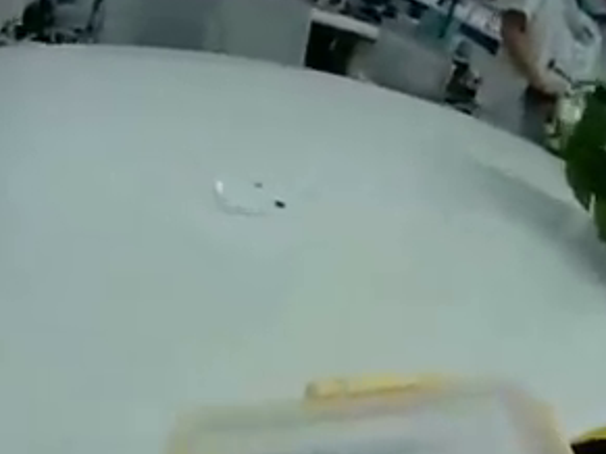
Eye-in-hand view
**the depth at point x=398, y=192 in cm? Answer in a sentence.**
Point x=398, y=192 has a depth from the camera of 51.4 cm.

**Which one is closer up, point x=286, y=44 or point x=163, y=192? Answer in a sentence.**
Looking at point x=286, y=44 and point x=163, y=192, what sits nearer the lens is point x=163, y=192.

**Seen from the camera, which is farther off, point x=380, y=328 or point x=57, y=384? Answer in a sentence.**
Of point x=380, y=328 and point x=57, y=384, the camera is farther from point x=380, y=328.

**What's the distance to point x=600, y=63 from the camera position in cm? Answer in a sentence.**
The camera is separated from point x=600, y=63 by 125.5 cm.

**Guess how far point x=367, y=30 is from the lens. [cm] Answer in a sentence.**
Measured from the camera, point x=367, y=30 is 245.5 cm away.

